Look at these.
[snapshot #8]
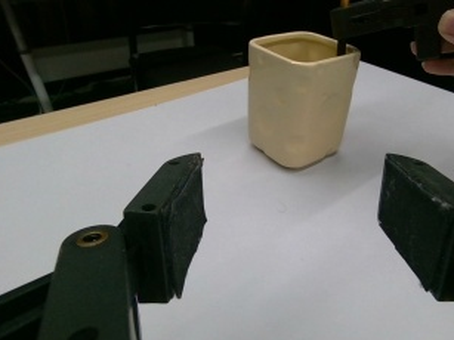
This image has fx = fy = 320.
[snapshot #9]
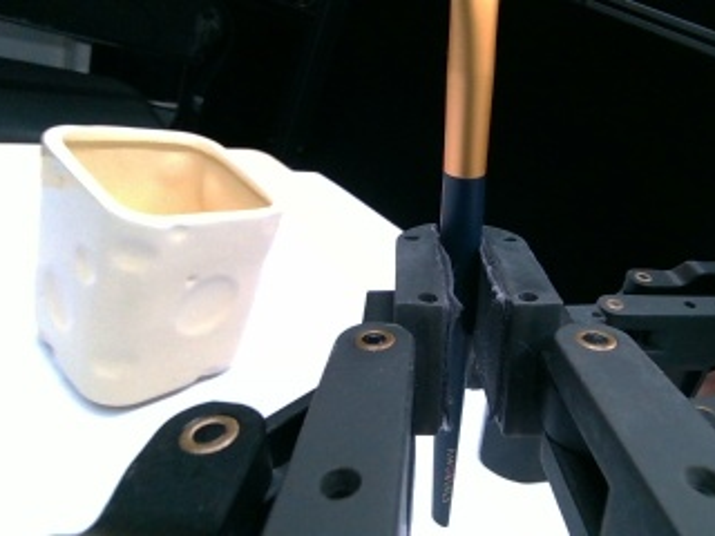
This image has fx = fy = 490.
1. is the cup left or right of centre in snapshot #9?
left
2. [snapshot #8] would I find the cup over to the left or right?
right
